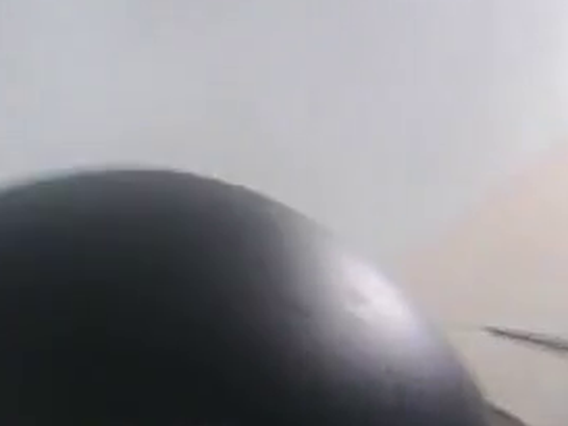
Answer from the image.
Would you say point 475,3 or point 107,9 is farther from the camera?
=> point 475,3
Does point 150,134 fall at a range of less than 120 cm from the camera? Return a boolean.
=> true
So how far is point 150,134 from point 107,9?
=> 11.1 cm
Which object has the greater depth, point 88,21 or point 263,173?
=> point 263,173
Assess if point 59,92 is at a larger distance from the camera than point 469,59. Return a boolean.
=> false
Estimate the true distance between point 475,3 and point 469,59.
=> 6.1 cm
